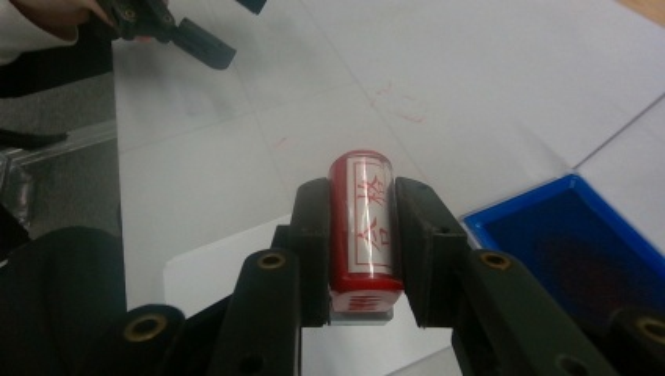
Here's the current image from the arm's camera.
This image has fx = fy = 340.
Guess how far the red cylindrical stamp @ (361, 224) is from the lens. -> 3 inches
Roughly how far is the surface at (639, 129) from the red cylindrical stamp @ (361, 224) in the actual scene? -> 11 inches
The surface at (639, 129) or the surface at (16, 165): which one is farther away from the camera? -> The surface at (16, 165)
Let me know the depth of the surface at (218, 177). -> 9 inches
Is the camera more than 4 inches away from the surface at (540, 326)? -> Nope
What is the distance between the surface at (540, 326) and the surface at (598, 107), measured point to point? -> 12 inches
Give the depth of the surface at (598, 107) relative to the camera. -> 11 inches
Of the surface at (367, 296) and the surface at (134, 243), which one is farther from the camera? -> The surface at (134, 243)
